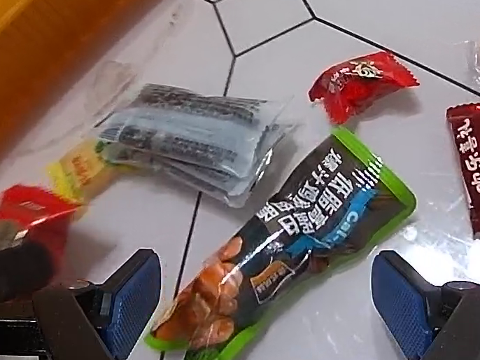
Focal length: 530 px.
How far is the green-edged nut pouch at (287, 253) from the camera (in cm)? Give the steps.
Actual span ≈ 10.0 cm
Endpoints: (185, 352), (382, 163)
Span in the image = sqrt((382 - 185)^2 + (352 - 163)^2) = 273 px
Depth = focal length * actual span / span in the image = 530 * 10.0 / 273 = 19.4 cm
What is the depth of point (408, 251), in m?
0.191
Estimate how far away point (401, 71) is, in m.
0.212
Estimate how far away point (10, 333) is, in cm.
8.0
